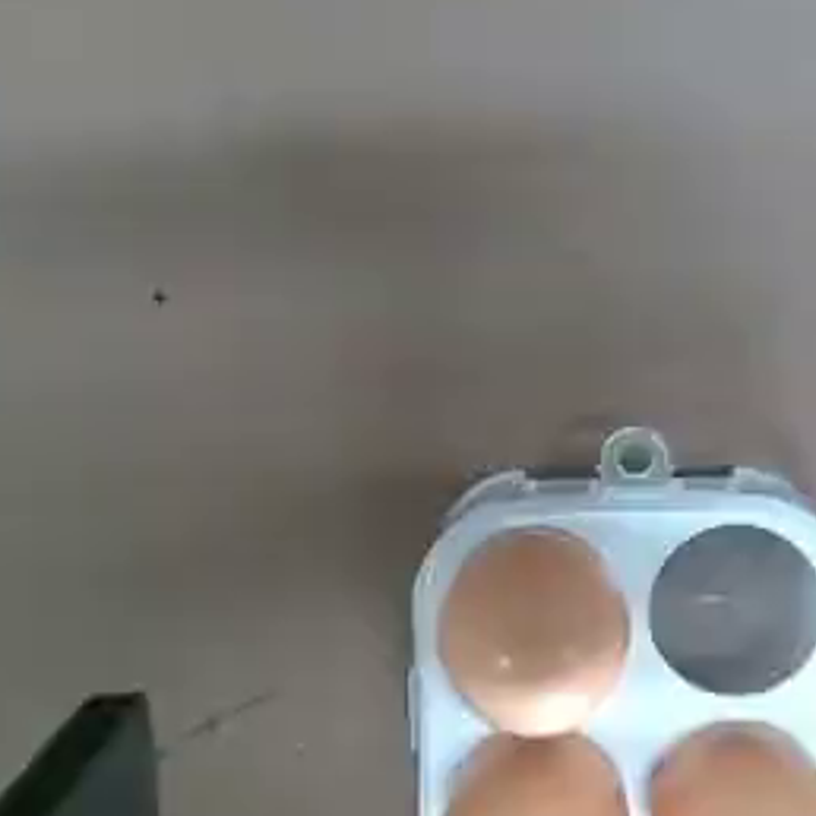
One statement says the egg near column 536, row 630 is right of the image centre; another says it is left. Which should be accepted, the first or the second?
The first.
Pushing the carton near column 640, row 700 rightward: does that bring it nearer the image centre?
No.
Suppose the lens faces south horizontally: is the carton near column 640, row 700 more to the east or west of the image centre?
West.
